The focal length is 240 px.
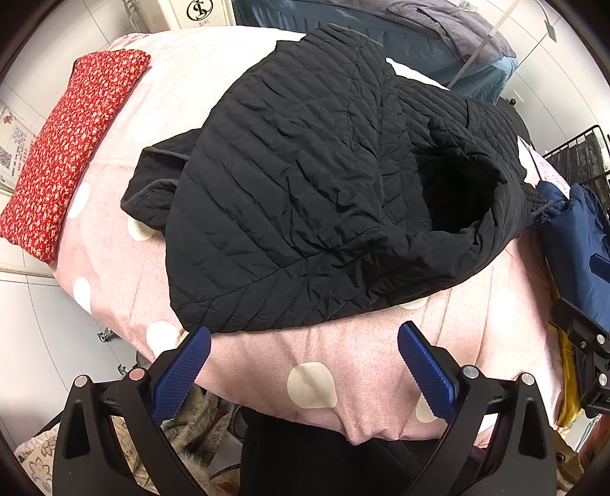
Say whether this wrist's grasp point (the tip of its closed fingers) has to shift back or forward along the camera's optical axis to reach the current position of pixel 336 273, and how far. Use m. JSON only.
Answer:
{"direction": "forward", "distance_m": 0.093}

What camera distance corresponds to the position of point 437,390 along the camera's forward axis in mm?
67

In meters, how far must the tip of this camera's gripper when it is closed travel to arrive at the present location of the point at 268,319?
0.11

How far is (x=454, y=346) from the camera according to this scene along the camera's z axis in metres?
0.26

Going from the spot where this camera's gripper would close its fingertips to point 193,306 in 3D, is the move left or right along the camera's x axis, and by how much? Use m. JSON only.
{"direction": "left", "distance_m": 0.105}

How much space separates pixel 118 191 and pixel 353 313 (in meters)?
0.39

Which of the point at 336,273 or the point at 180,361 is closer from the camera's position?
the point at 180,361

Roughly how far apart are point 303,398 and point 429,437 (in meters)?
0.21

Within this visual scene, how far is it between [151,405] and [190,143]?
0.31 m

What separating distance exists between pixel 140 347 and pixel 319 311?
10.06 inches

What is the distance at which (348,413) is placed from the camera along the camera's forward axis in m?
0.25

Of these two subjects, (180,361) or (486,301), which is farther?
(486,301)

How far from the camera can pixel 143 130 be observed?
0.993ft

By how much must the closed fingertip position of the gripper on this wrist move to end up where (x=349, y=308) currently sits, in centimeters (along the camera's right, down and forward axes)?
(4.8, 1.8, 10.3)

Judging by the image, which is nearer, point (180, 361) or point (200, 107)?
point (180, 361)

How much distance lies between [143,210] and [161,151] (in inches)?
3.44

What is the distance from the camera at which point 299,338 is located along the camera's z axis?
0.867 ft

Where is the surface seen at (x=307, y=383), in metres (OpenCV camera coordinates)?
(0.005, 0.154, 0.256)

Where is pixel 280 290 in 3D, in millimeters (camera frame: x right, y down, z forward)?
(-22, 32, 220)

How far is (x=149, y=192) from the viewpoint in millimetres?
226

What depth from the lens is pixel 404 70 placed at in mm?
349

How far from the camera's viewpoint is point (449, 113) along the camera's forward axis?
301 mm

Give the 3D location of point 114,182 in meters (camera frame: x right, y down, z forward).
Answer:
(-0.316, -0.124, 0.281)

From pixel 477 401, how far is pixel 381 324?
23.0 cm

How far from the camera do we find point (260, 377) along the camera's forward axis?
0.26 metres
